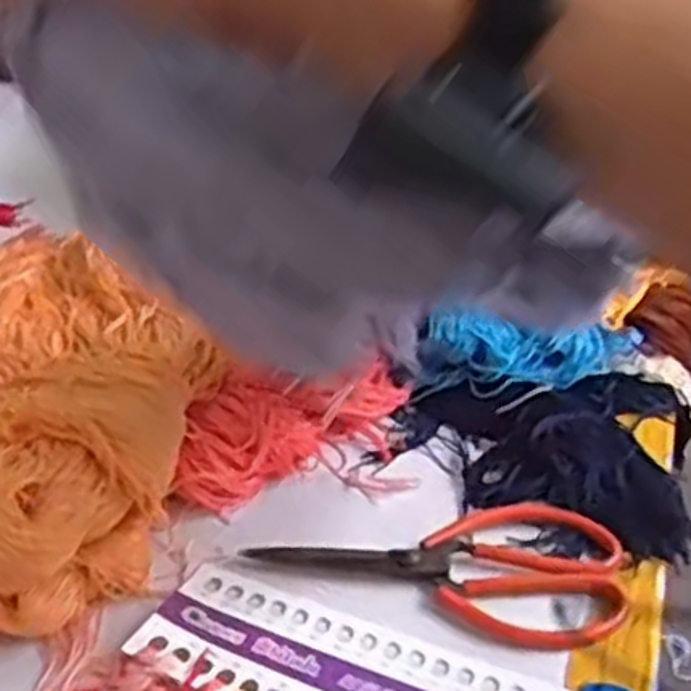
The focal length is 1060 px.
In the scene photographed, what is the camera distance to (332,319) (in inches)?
19.51

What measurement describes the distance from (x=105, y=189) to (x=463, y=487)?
0.292 metres

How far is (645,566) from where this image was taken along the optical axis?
0.582m

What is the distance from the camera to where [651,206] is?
37.1 centimetres

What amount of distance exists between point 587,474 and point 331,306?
0.219m

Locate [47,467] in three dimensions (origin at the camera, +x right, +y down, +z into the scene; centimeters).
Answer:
(-14.0, 5.7, 48.6)

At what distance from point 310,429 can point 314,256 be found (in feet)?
0.716

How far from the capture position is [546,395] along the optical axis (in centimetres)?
68.5

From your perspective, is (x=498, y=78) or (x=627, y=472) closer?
(x=498, y=78)

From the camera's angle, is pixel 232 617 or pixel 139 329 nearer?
pixel 232 617

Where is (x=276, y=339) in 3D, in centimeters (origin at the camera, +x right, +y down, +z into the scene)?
(-3.3, -0.2, 50.3)

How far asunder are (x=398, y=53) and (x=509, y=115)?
5.2 centimetres

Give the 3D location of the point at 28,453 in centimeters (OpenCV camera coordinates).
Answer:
(-15.0, 5.1, 49.3)

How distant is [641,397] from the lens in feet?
2.326

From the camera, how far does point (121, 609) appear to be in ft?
1.808

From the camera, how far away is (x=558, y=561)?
0.577 m

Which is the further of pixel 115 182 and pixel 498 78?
pixel 115 182

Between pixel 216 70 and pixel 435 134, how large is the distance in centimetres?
9.5

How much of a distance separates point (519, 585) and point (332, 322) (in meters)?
0.185

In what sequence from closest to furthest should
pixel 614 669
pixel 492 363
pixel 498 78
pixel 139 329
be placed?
1. pixel 498 78
2. pixel 614 669
3. pixel 139 329
4. pixel 492 363

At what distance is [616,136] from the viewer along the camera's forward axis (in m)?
0.358

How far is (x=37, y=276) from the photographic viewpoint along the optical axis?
73.9 centimetres

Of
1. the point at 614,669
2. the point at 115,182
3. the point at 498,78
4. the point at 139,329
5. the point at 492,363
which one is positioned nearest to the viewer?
the point at 498,78
